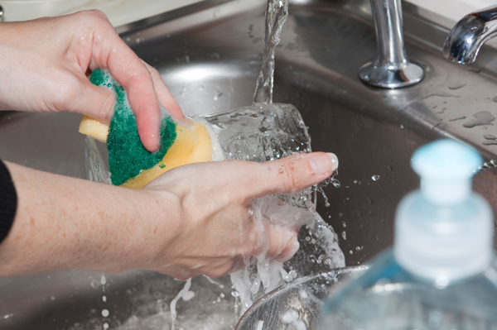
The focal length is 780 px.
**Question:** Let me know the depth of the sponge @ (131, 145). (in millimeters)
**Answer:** Its depth is about 495 millimeters.

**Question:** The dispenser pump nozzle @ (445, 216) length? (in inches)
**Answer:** Around 2.1 inches, longest side.

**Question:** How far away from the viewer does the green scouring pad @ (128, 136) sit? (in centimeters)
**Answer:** That's 50.0 centimeters.

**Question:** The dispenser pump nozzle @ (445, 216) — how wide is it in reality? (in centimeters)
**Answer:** That'd be about 3.6 centimeters.

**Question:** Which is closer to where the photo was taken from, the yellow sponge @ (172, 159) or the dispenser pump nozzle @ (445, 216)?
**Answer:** The closer one is the dispenser pump nozzle.

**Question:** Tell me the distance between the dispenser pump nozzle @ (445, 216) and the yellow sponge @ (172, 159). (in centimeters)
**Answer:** Around 23.9 centimeters.

